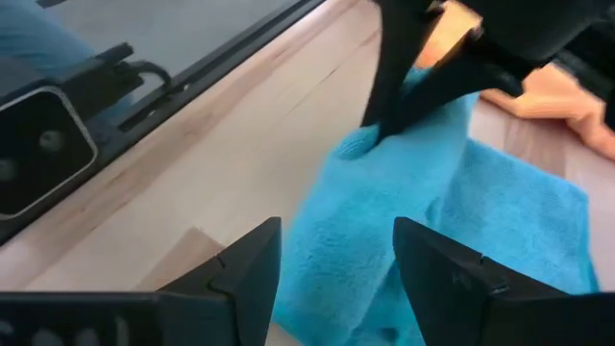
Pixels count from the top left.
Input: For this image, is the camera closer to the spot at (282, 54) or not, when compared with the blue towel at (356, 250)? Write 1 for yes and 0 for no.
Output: 0
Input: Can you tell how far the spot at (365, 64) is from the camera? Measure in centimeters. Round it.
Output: 25 cm
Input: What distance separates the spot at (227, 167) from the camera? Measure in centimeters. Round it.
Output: 17 cm
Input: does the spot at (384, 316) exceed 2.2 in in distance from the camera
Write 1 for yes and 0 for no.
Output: 1
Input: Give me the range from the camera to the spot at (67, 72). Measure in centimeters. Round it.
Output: 13 cm
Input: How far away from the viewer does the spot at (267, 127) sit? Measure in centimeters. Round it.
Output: 19 cm
